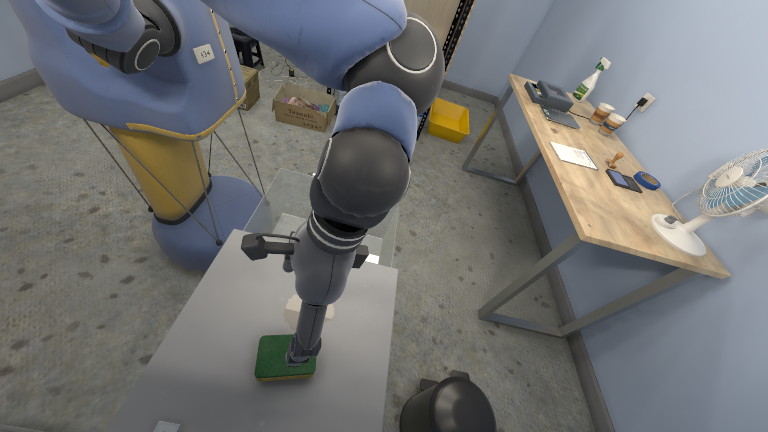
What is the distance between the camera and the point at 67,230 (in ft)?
4.56

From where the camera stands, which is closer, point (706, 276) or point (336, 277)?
point (336, 277)

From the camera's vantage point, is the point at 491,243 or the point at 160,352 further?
the point at 491,243

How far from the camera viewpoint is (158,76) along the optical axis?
82.3 centimetres

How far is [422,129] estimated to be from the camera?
2.89m

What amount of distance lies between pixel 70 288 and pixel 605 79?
3.26 m

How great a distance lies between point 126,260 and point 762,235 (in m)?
2.65

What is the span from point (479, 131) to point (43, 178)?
11.297ft

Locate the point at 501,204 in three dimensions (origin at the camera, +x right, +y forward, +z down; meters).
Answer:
(1.004, 2.405, -0.098)

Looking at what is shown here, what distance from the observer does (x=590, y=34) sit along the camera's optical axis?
2.24 metres

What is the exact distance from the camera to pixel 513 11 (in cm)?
306.5

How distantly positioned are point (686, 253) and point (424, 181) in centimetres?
157.1

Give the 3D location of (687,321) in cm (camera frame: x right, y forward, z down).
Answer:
(125.8, 116.7, 43.7)

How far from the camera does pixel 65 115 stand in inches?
72.77

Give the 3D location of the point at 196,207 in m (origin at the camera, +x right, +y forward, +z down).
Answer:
(-0.940, 1.411, -0.043)

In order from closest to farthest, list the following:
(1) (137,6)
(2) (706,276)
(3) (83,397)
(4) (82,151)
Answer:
(1) (137,6) < (3) (83,397) < (2) (706,276) < (4) (82,151)

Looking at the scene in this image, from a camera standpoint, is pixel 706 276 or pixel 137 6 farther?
pixel 706 276

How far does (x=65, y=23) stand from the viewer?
506 millimetres

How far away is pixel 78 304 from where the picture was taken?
3.955 feet

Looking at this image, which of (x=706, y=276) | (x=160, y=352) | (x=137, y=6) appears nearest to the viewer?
(x=160, y=352)

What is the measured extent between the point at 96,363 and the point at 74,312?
262 millimetres

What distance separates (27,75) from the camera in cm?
187.9

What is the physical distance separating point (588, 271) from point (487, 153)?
5.136 ft
